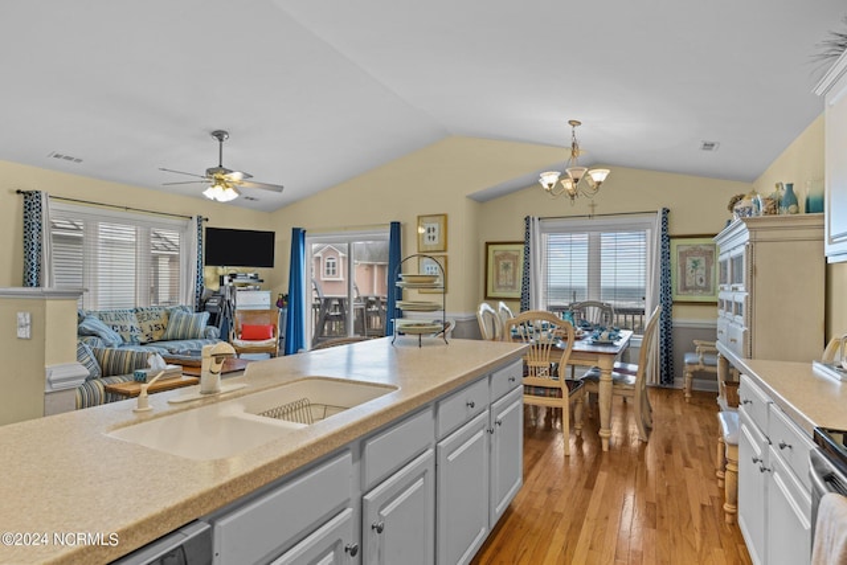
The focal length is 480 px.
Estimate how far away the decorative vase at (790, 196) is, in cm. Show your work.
Endpoints: (789, 182), (789, 214)
True span ≈ 20.8 cm
Span in pixels = 214 - 182 = 32 px
Depth = focal length · true span / span in pixels = 480 · 20.8 / 32 = 312.0 cm
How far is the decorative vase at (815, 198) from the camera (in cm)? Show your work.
Endpoints: (815, 178), (815, 213)
True span ≈ 22.0 cm
Span in pixels = 213 - 178 = 35 px
Depth = focal length · true span / span in pixels = 480 · 22.0 / 35 = 301.7 cm
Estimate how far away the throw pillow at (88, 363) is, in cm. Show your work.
Endpoints: (79, 341), (95, 379)
True span ≈ 33.5 cm
Span in pixels = √((95 - 79)² + (379 - 341)²) = 41 px
Depth = focal length · true span / span in pixels = 480 · 33.5 / 41 = 392.2 cm
